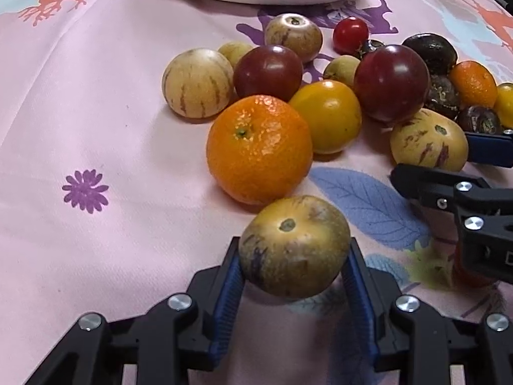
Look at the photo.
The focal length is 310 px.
Sorting the yellow-orange round fruit located at x=330, y=109 and the brownish mottled round fruit located at x=293, y=247 by pixel row counted from the top, smallest first, which ends up first in the list: the yellow-orange round fruit located at x=330, y=109 or the brownish mottled round fruit located at x=293, y=247?
A: the yellow-orange round fruit B: the brownish mottled round fruit
A
If the dark maroon tomato located at x=391, y=79 were moved halfway toward the brownish mottled round fruit located at x=293, y=247, would it then be left of the brownish mottled round fruit located at x=293, y=247 in the camera's view?
A: yes B: no
B
If x runs from the photo's left edge rightward, is the brownish mottled round fruit located at x=293, y=247's x minus the dark maroon tomato located at x=391, y=79's x negative?
A: yes B: no
A
After exchanging the positions of the brownish mottled round fruit located at x=293, y=247 and the yellow-orange round fruit located at x=330, y=109, would the camera see the yellow-orange round fruit located at x=330, y=109 as the more distant of the two?
A: yes B: no
B
First claim: the brownish mottled round fruit located at x=293, y=247 is closer to the camera than the yellow-orange round fruit located at x=330, y=109. Second claim: the yellow-orange round fruit located at x=330, y=109 is closer to the camera than the brownish mottled round fruit located at x=293, y=247. Which should be accepted, the first claim or the second claim?
A: the second claim B: the first claim
B
